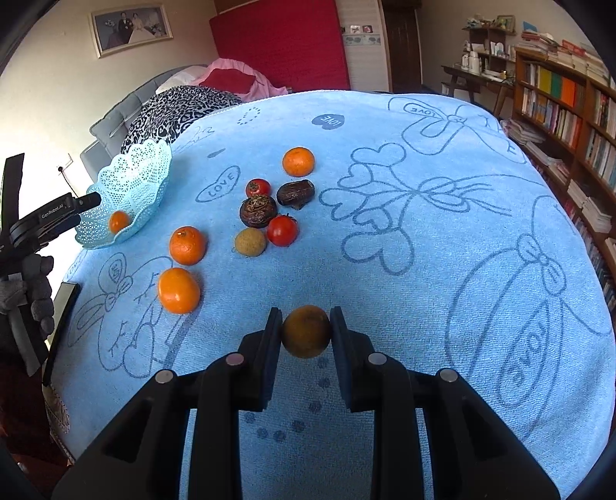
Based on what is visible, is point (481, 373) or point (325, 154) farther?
point (325, 154)

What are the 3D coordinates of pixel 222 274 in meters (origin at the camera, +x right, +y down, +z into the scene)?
(-0.076, 0.019, 0.206)

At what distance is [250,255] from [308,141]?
0.235m

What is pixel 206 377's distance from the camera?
6.3cm

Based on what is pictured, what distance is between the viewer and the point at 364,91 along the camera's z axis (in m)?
2.817

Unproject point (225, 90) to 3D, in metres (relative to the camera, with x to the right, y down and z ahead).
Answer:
(-0.628, -1.267, 1.454)

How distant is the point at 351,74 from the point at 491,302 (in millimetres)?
3647

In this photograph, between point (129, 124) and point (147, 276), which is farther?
point (129, 124)

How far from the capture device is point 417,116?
358mm

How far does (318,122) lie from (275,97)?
0.198 meters

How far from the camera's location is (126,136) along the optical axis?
3.952ft

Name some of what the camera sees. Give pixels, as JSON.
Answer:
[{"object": "bookshelf", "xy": [570, 100]}]

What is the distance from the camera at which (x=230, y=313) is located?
0.178 metres

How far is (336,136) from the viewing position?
343 millimetres

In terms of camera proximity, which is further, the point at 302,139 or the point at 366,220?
the point at 302,139

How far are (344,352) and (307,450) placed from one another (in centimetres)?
8.0

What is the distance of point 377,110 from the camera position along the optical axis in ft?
1.326

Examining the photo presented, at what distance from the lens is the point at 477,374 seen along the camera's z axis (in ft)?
0.357
